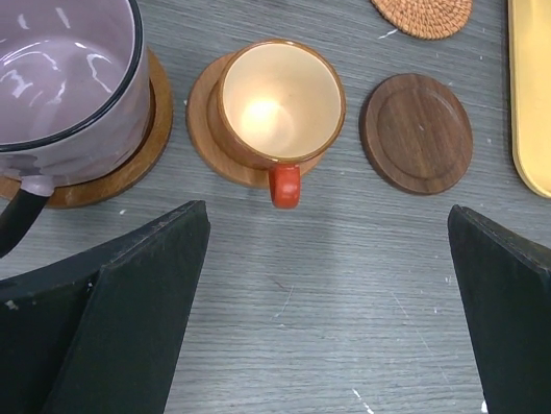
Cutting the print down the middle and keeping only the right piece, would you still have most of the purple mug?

No.

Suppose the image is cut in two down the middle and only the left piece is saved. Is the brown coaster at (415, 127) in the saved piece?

No.

